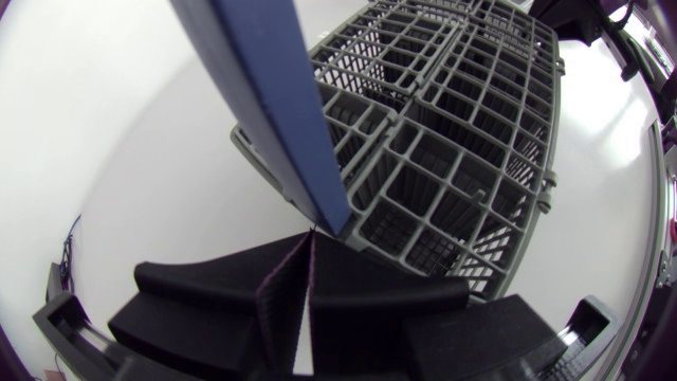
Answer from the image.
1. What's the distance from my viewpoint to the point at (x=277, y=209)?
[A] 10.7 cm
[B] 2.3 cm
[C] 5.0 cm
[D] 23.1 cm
[D] 23.1 cm
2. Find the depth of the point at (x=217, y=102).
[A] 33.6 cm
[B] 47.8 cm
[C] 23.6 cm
[A] 33.6 cm
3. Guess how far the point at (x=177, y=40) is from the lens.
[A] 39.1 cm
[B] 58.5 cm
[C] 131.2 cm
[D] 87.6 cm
[A] 39.1 cm
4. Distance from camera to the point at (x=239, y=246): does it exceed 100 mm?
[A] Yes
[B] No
[A] Yes
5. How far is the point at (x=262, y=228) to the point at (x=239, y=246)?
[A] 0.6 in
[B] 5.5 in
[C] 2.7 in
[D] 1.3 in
[D] 1.3 in
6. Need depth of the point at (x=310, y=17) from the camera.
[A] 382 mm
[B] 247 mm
[A] 382 mm
